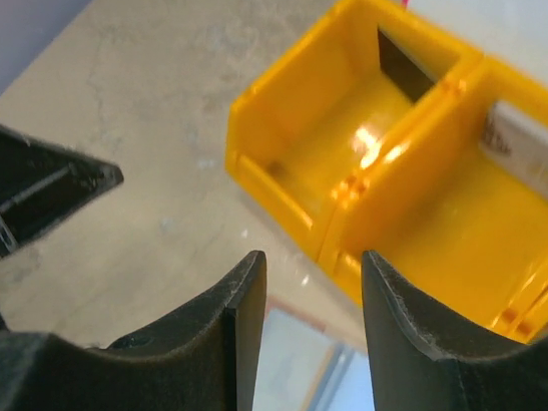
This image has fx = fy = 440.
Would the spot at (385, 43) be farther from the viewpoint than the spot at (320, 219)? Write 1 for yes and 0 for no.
1
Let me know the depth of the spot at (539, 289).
Somewhere near 8.2 inches.
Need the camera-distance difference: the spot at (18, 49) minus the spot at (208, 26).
That's about 4.7 inches.
